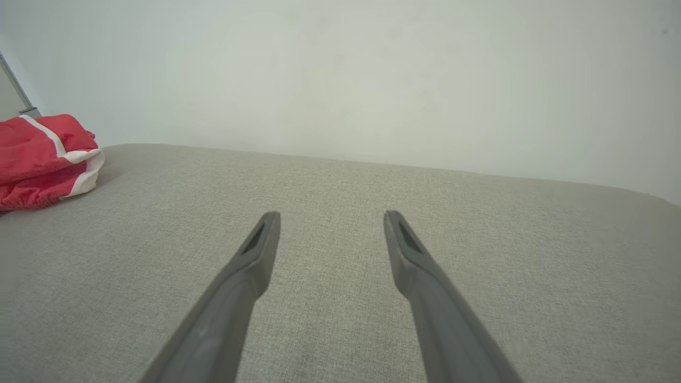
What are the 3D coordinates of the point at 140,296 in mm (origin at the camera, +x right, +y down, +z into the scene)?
(-166, 89, 213)

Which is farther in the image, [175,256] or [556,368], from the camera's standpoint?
[175,256]

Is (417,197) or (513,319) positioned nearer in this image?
(513,319)

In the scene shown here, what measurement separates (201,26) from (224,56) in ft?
0.222

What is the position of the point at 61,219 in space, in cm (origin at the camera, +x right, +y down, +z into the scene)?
(-33.0, 3.5, 29.6)

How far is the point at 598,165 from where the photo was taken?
0.471 m

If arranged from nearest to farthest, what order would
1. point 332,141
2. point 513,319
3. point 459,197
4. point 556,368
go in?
point 556,368 → point 513,319 → point 459,197 → point 332,141

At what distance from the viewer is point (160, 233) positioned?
0.269 metres

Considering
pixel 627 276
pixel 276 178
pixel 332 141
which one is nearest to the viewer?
pixel 627 276

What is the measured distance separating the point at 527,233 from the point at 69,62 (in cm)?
104.5

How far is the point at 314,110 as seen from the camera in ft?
1.808

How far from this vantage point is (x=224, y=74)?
21.88 inches

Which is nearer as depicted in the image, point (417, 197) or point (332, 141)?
point (417, 197)

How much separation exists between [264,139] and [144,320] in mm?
476

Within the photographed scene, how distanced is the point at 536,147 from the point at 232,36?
2.053 ft

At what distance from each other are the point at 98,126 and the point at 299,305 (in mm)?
897

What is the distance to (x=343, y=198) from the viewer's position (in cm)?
31.8

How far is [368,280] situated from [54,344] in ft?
0.817

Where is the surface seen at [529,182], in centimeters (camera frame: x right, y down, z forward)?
(27.1, -1.1, 36.5)

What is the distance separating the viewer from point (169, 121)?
660mm

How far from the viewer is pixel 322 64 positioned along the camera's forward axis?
0.498 metres

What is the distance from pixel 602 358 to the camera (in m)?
0.168

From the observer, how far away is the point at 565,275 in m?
0.223
